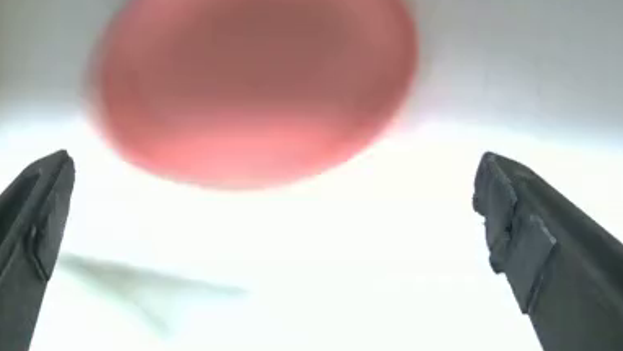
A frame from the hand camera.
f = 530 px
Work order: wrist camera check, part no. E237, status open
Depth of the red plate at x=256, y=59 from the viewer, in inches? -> approximately 10.6 in
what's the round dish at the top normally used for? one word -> serving
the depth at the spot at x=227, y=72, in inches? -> approximately 10.6 in
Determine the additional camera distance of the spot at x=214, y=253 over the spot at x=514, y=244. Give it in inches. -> approximately 4.4 in
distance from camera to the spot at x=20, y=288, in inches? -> approximately 3.5 in
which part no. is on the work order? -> E237
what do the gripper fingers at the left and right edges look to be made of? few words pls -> dark plastic or rubber
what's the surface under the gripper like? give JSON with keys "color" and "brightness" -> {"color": "white", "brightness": "overexposed"}
